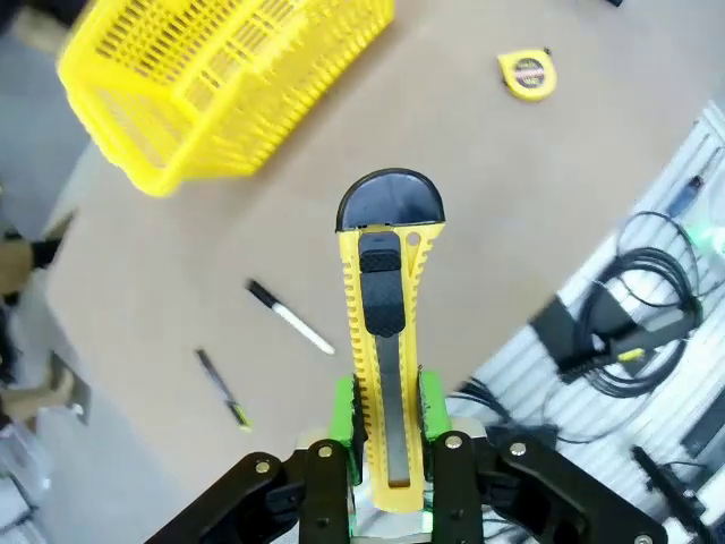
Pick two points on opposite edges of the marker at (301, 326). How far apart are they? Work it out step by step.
Actual size ≈ 13.9 cm
Opposite edges: (247, 283), (333, 351)
Size in pixels = √((333 - 247)² + (351 - 283)²) = 110 px
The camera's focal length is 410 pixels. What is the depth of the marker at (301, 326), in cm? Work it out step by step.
Distance = focal length · actual size / size in pixels = 410 · 13.9 / 110 = 51.8 cm
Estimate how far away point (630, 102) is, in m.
0.39
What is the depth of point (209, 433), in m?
0.56
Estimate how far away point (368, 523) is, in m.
0.65
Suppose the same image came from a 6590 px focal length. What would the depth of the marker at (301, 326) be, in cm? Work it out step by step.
Distance = focal length · actual size / size in pixels = 6590 · 13.9 / 110 = 832.7 cm
